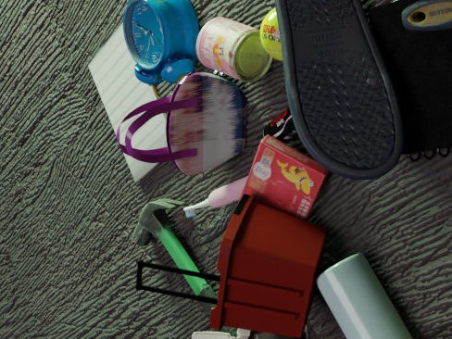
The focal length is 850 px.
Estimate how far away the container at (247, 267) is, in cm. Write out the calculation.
Opposite edges: (137, 265), (318, 265)
Real size ≈ 21.8 cm
Size in pixels = 318 − 137 = 181 px
Depth = focal length × real size / size in pixels = 850 × 21.8 / 181 = 102.4 cm
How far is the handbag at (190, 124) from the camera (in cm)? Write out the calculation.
Opposite edges: (117, 132), (246, 132)
Real size ≈ 16.4 cm
Size in pixels = 246 − 117 = 129 px
Depth = focal length × real size / size in pixels = 850 × 16.4 / 129 = 108.1 cm
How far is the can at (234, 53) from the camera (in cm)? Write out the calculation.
Opposite edges: (198, 35), (271, 64)
Real size ≈ 9.8 cm
Size in pixels = √((271 − 198)² + (64 − 35)²) = 79 px
Depth = focal length × real size / size in pixels = 850 × 9.8 / 79 = 105.4 cm
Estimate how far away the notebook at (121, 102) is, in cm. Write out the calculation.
Opposite edges: (104, 44), (156, 166)
Real size ≈ 20.4 cm
Size in pixels = √((156 − 104)² + (166 − 44)²) = 133 px
Depth = focal length × real size / size in pixels = 850 × 20.4 / 133 = 130.4 cm
